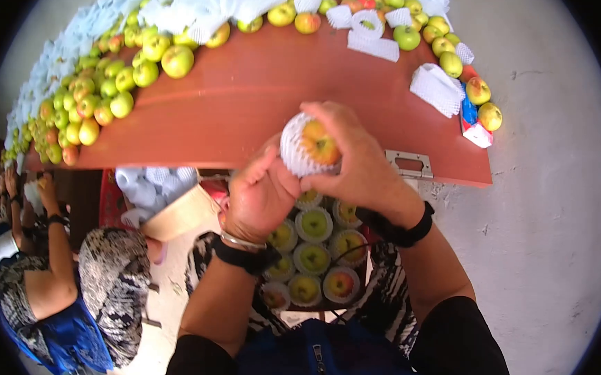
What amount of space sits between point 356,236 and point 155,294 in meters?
0.836

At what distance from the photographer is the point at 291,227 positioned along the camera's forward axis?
1.544 feet

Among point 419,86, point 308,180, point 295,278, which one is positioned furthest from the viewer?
point 295,278

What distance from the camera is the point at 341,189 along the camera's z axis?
215 mm

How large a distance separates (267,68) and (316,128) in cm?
28.5

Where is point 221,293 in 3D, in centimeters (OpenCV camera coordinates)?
(-9.8, 13.0, 22.5)

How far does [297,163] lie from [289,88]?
26.1 cm

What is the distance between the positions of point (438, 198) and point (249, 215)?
0.689 meters

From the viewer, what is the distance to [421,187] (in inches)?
30.07

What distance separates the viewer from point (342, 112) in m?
0.218

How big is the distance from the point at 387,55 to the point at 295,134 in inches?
14.09

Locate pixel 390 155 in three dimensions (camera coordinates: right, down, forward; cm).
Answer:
(16.1, -5.9, 35.6)

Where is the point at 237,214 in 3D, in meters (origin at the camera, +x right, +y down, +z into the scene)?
(-0.069, 0.029, 0.224)

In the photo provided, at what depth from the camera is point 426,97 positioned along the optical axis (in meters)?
0.372

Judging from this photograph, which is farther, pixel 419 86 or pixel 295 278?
pixel 295 278

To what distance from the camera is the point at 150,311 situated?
644mm

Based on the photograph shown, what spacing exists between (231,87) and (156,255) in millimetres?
656

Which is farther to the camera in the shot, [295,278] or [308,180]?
[295,278]

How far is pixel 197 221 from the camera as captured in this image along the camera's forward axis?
60.0 centimetres

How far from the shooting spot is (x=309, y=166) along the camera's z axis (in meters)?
0.227

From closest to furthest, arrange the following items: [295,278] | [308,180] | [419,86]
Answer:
[308,180], [419,86], [295,278]

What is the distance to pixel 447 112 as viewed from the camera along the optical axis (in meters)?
0.372

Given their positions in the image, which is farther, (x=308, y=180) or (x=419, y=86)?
(x=419, y=86)
